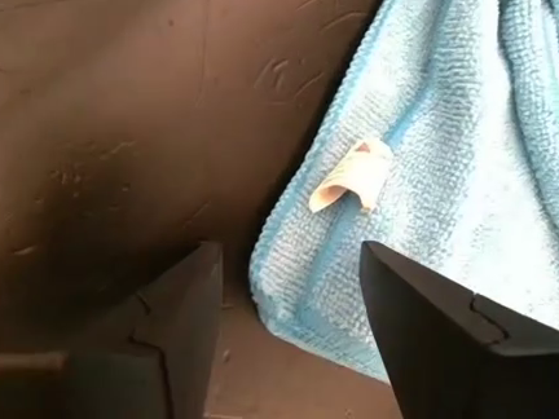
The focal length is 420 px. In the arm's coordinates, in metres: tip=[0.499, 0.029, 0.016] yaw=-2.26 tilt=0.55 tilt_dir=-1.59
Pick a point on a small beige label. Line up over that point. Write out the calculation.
Small beige label: pixel (352, 176)
Going straight down, the gripper lands at: (293, 262)
Error right in the picture: about 0.016 m
Error up in the picture: about 0.023 m
Picture right, in the arm's axes = (cos(yaw), sin(yaw)) = (cos(-2.26), sin(-2.26)) = (-0.636, -0.772)
Picture up, in the arm's axes = (-sin(yaw), cos(yaw)) = (0.772, -0.636)
Move = error right * picture right + error up * picture up = 0.016 * (-0.636, -0.772) + 0.023 * (0.772, -0.636) = (0.008, -0.027) m
Target = tip + move = (0.499, 0.029) + (0.008, -0.027) = (0.507, 0.002) m
Length of the move = sqrt(0.008^2 + (-0.027)^2) = 0.028 m
Already lined up (within 0.02 m)? 0.028 >= 0.02, so no
